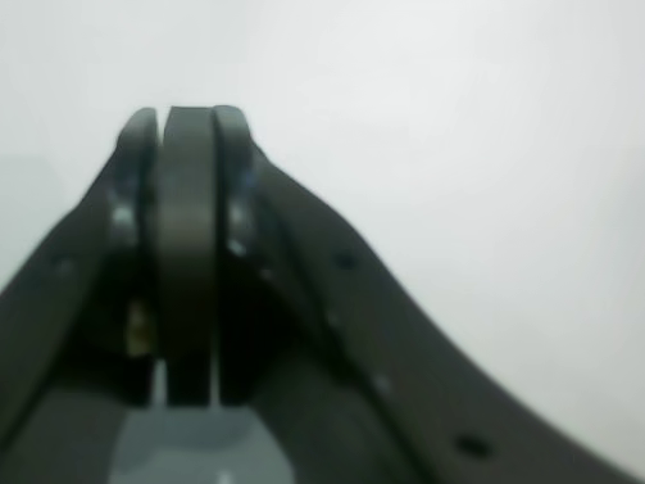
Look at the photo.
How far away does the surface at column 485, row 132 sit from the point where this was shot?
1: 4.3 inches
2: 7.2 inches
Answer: 2: 7.2 inches
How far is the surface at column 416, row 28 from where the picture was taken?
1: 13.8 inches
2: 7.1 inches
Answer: 2: 7.1 inches
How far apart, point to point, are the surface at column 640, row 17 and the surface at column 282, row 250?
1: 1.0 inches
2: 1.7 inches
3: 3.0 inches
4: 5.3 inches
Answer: 4: 5.3 inches
